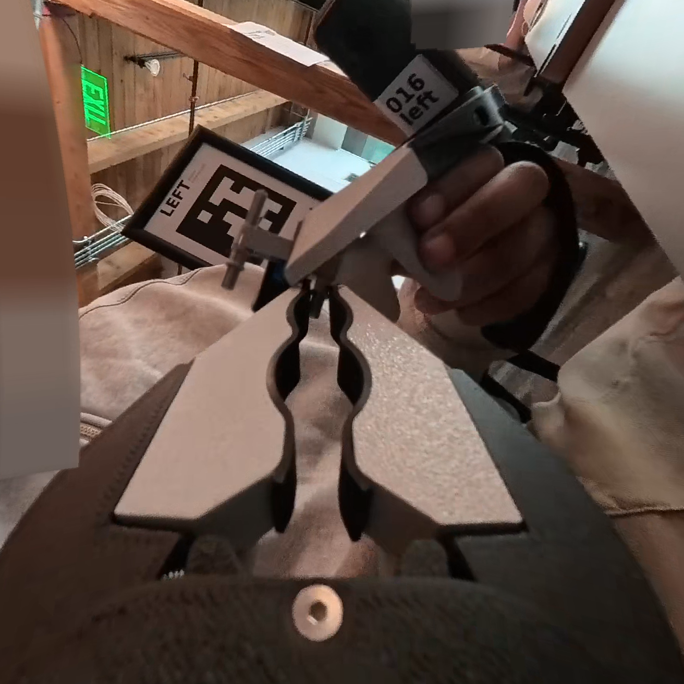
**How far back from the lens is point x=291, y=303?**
11.6 cm

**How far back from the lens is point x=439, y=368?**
9.6 cm

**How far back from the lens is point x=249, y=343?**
10.1 cm

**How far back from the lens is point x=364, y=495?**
7.3 cm

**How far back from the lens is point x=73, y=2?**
186.7 cm

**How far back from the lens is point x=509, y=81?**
153.8 cm

